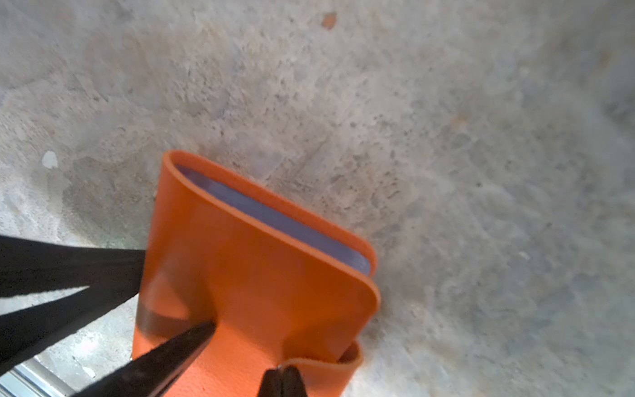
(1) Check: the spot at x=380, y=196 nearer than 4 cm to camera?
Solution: No
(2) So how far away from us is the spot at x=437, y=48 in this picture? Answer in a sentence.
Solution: The distance from the camera to the spot at x=437, y=48 is 7.7 cm.
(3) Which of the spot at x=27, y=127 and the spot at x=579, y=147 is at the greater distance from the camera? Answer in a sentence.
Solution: Of the two, the spot at x=27, y=127 and the spot at x=579, y=147, the farther is the spot at x=27, y=127.
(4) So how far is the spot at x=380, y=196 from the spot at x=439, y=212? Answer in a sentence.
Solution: Measured in 3D, the distance from the spot at x=380, y=196 to the spot at x=439, y=212 is 1.6 cm.
